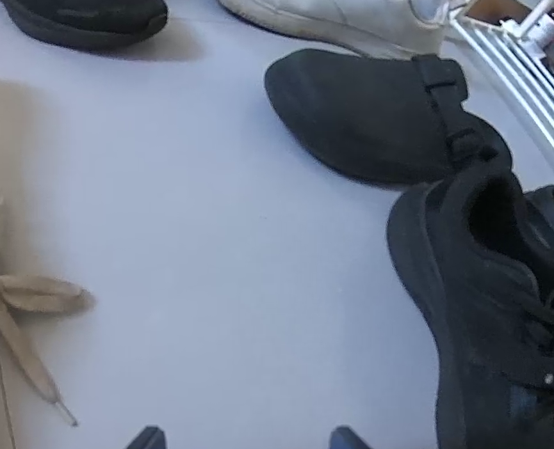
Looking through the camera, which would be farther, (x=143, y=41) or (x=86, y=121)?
(x=143, y=41)

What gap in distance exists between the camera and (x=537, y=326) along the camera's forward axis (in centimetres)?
25.9

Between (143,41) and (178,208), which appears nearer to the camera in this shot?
(178,208)

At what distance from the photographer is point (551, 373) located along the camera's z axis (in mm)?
230

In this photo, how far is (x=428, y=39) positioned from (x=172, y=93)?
31.3 cm

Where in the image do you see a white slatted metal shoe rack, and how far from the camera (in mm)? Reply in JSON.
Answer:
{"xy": [545, 86], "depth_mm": 732}

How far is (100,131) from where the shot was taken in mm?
335

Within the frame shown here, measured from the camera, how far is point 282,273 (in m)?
0.329

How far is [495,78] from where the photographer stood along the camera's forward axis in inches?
27.87

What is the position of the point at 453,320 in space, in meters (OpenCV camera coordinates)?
(0.119, 0.060, 0.299)

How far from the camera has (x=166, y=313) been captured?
280 mm

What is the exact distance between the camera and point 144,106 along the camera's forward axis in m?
0.364

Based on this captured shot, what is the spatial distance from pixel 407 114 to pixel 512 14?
694 mm

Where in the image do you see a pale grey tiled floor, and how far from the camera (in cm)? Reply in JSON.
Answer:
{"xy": [238, 284], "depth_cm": 31.0}

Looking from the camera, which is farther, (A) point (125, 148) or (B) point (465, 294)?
(A) point (125, 148)

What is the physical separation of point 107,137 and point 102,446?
0.218 meters

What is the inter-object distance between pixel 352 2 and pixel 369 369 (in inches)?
14.86

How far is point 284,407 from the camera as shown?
27.6 cm

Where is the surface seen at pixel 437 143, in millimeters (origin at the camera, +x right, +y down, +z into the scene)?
(140, -76, 399)
